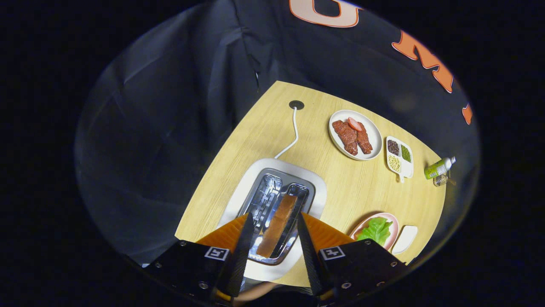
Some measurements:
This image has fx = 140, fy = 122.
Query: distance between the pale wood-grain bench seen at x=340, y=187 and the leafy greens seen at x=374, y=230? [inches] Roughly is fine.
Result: 7 in
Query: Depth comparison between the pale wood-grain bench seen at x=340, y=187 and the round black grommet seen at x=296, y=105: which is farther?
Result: That would be the round black grommet.
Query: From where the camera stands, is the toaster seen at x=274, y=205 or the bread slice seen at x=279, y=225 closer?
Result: The bread slice is closest.
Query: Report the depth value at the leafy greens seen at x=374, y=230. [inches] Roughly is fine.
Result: Its depth is about 10 in.
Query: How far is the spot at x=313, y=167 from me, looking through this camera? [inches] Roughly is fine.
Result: That's 15 in.
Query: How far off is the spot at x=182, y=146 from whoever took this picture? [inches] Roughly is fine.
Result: Looks like 24 in.
